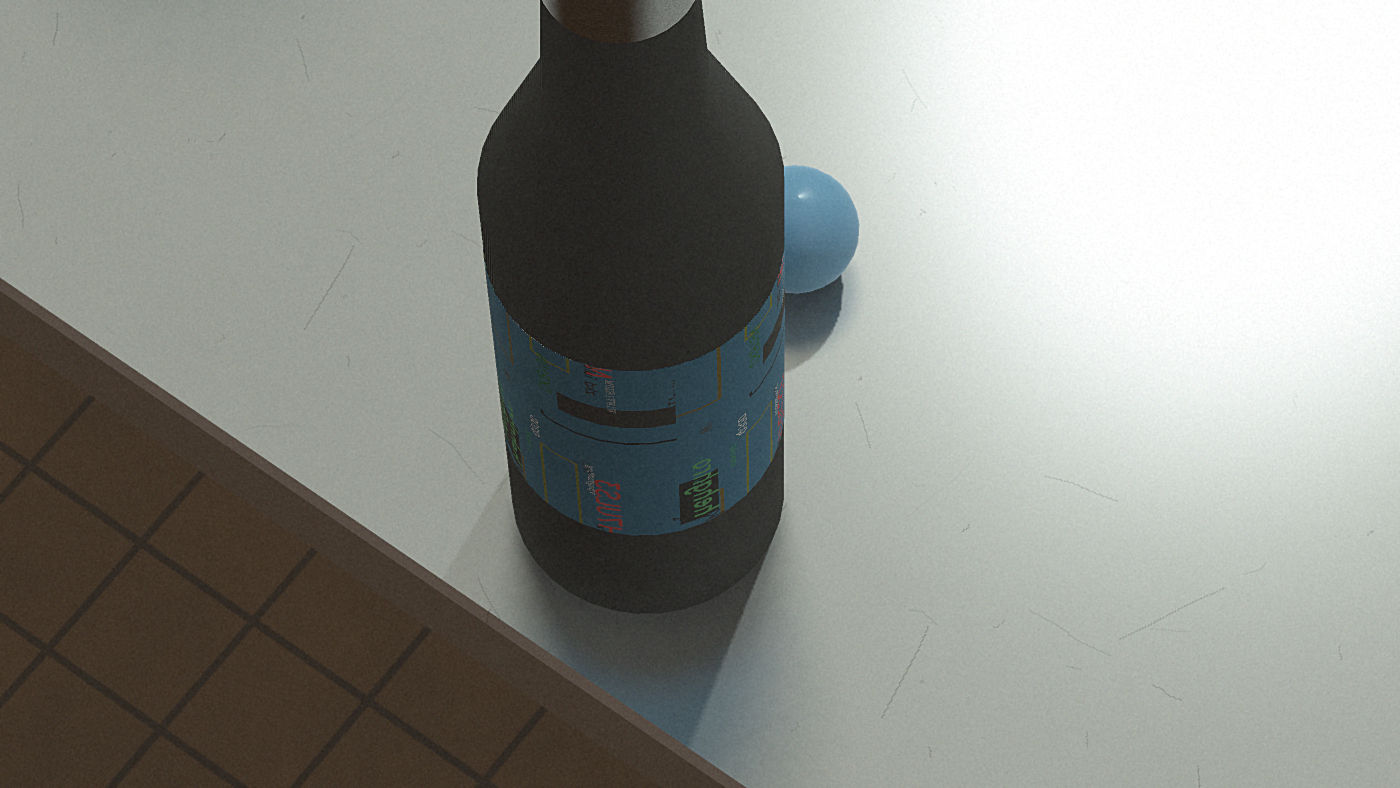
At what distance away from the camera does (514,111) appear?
0.921m

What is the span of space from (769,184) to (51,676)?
1.050 meters

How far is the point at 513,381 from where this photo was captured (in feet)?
3.218

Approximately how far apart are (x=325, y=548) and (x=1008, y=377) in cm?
15.8

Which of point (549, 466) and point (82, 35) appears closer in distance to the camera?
point (549, 466)

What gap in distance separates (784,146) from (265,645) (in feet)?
2.862

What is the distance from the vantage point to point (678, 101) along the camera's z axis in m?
0.891

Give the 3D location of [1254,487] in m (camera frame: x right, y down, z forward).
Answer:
(0.122, 0.021, 1.061)

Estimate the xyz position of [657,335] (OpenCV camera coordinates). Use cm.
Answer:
(-0.8, -1.1, 93.5)

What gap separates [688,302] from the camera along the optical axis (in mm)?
927

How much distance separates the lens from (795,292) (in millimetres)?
1074

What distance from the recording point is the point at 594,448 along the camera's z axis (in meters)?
0.980

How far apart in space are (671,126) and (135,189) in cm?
23.8

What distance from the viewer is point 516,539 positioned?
3.472 feet

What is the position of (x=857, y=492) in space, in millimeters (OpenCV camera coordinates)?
(35, 22, 1062)

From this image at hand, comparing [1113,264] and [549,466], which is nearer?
[549,466]

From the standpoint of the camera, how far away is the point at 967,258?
1.088m

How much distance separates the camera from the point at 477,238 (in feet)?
3.585

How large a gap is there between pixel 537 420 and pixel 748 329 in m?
0.055

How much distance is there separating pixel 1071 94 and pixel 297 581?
2.923 feet

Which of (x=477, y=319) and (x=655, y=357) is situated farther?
(x=477, y=319)
